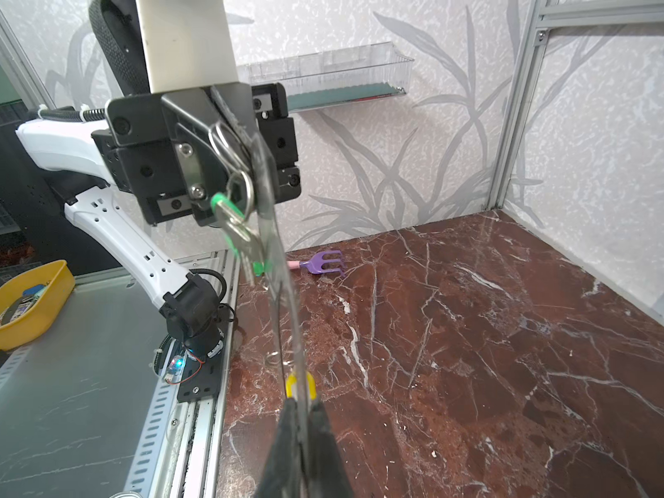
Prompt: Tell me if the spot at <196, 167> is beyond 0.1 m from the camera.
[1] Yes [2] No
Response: 1

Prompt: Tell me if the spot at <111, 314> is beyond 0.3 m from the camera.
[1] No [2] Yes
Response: 2

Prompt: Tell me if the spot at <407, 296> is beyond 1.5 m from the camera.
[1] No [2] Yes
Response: 1

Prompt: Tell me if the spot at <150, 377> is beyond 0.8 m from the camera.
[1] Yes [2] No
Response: 2

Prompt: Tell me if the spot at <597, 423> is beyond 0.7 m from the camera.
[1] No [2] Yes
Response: 1

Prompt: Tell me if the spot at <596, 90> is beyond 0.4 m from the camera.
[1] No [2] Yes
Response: 2

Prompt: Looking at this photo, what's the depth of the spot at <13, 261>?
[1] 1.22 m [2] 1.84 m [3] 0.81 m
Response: 2

